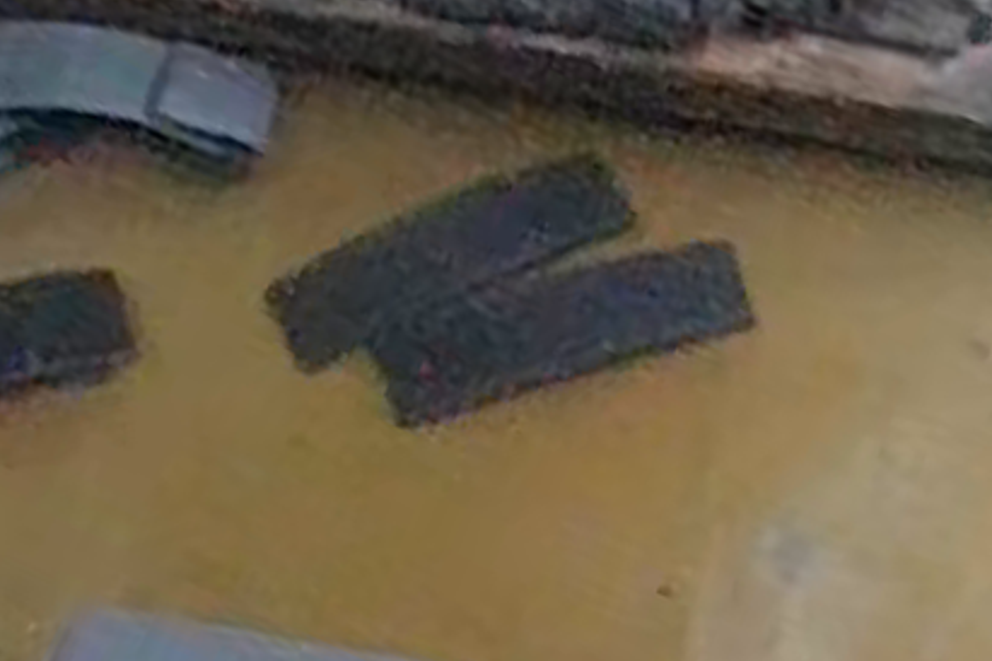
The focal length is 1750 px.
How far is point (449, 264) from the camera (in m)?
0.407
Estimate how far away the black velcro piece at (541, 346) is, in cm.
40.8
